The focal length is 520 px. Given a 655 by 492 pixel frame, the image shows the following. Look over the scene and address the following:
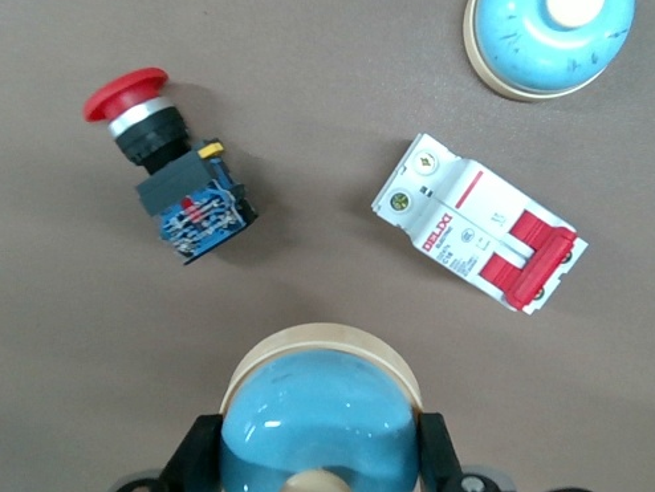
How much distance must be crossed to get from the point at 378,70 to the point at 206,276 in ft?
0.410

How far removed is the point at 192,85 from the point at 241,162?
1.57 inches

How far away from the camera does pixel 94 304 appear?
0.257 meters

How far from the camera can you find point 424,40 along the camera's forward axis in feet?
0.728

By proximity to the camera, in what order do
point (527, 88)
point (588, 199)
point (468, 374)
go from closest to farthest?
1. point (527, 88)
2. point (588, 199)
3. point (468, 374)

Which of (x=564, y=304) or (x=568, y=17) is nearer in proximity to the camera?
(x=568, y=17)

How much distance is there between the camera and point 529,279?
0.166m

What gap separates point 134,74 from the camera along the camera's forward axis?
8.07 inches

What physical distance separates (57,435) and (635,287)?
0.986ft

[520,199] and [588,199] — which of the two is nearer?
[520,199]

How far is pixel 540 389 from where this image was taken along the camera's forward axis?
0.811ft

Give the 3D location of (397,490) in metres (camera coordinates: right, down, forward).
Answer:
(0.018, 0.065, 0.134)

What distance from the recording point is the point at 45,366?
0.266 metres

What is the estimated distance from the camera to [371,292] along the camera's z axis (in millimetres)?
245

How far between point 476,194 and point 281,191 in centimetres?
10.0

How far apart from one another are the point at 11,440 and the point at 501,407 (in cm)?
25.6

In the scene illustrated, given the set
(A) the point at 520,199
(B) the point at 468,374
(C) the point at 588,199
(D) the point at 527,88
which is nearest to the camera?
(A) the point at 520,199

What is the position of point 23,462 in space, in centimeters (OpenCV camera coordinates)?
(-16.2, 11.5, 27.8)

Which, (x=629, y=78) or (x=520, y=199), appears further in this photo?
(x=629, y=78)

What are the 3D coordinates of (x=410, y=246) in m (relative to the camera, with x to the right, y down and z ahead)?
(0.039, 0.000, 0.239)

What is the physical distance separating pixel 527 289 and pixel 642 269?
105 millimetres

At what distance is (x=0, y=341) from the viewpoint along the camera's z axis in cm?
26.5

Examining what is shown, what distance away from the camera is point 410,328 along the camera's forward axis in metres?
0.247
